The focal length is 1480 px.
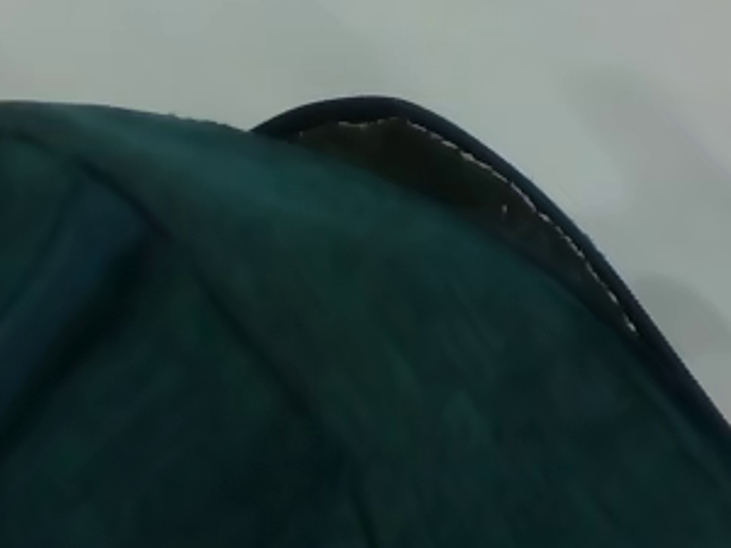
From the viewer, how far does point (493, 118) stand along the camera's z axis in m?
0.58

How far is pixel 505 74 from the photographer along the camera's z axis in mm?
607

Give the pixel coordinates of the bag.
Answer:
(220, 490)

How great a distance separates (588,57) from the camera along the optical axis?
64.6 cm

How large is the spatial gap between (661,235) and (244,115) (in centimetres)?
17.9

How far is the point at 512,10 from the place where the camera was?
2.092 feet

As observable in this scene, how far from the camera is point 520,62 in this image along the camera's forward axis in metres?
0.62

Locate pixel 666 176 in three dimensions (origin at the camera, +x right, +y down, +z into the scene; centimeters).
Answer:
(12.2, -4.0, 61.8)

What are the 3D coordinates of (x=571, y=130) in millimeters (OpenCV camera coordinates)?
(83, -58, 606)

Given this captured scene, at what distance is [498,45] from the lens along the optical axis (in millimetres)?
617

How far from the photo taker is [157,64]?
1.665ft

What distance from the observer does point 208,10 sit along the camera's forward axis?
53.9 centimetres
